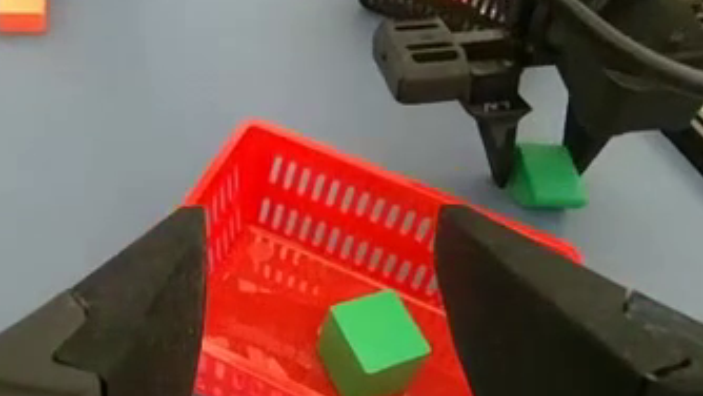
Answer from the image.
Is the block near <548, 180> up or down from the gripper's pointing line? Down.
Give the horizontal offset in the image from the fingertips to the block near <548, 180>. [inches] Right by 5.8 in.
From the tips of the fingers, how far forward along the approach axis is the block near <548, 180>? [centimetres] 23.2 cm.
